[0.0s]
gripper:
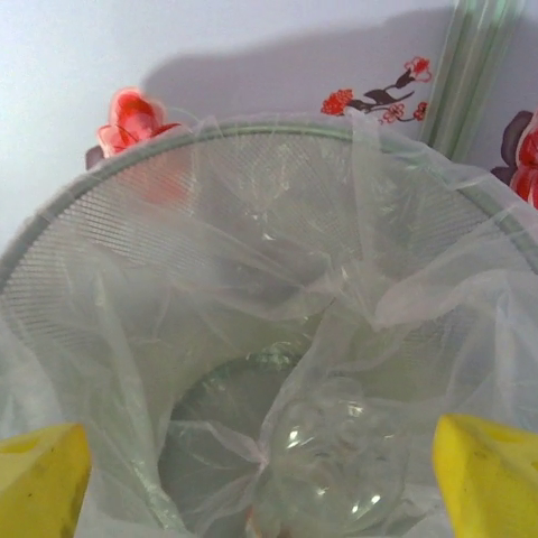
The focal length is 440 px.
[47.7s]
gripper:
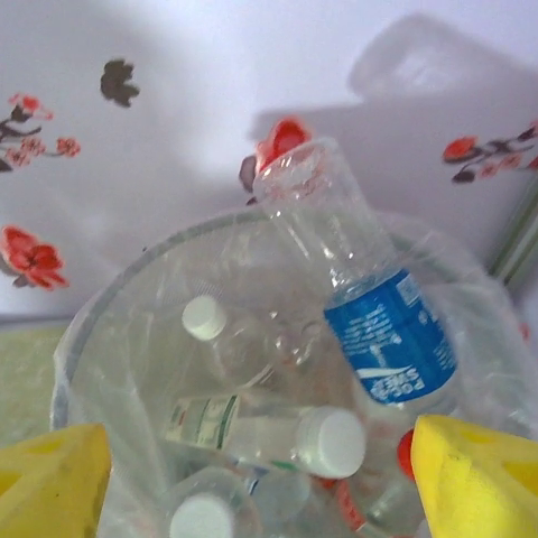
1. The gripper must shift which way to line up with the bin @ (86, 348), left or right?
left
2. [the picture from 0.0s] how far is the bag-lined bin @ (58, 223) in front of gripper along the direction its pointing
163 mm
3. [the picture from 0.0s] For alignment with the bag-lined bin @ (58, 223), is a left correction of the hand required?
yes
